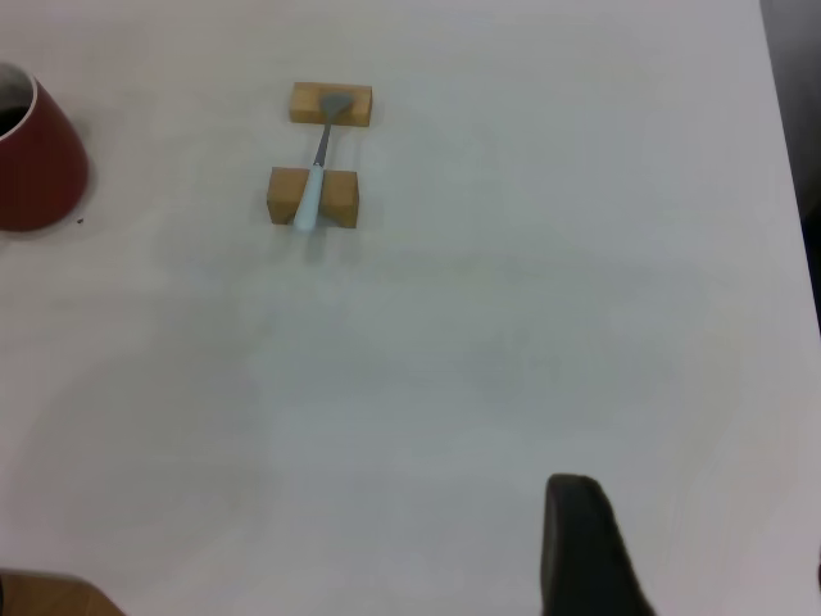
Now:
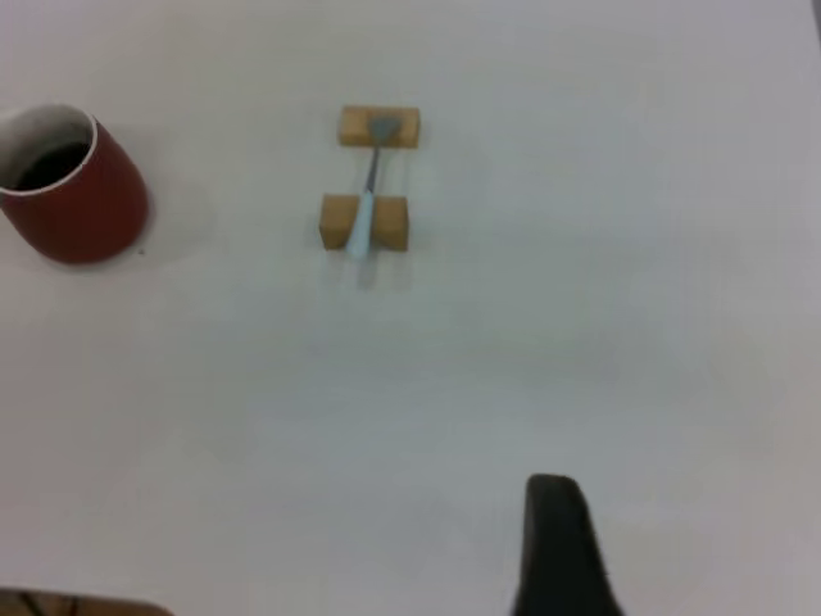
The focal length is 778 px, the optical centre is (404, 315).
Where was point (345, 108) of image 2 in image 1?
[297, 85]
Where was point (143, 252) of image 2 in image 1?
[81, 221]
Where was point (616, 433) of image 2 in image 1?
[561, 409]
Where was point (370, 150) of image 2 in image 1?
[320, 127]
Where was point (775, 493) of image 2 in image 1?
[715, 469]
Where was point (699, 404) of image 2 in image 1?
[642, 382]
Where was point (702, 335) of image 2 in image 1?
[646, 316]
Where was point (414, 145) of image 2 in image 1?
[366, 124]
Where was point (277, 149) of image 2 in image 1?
[226, 123]
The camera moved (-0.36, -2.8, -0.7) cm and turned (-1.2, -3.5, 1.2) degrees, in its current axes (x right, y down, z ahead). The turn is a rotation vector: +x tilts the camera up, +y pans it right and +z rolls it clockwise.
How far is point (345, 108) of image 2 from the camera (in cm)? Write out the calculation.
Same point in image 1: (297, 85)
Lens distortion: small
With the camera's turn undone = (297, 85) rotated by (1.2, 3.5, -1.2) degrees = (340, 71)
Parallax in y = 71 - 108 = -37 px
Pixels from centre = 71 - 315 = -244 px
Depth = (focal length * move down - pixels from centre * move ahead) / parallax = (778 * (-2.8) - (-244) * (-0.7)) / (-37) = (-2178.4 - 170.8) / (-37) = -2349.2 / (-37) = 63.5 cm
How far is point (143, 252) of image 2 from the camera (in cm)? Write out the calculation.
Same point in image 1: (81, 221)
Lens distortion: small
With the camera's turn undone = (81, 221) rotated by (1.2, 3.5, -1.2) degrees = (133, 213)
Parallax in y = 213 - 252 = -39 px
Pixels from centre = 213 - 315 = -102 px
Depth = (focal length * move down - pixels from centre * move ahead) / parallax = (778 * (-2.8) - (-102) * (-0.7)) / (-39) = (-2178.4 - 71.4) / (-39) = -2249.8 / (-39) = 57.7 cm
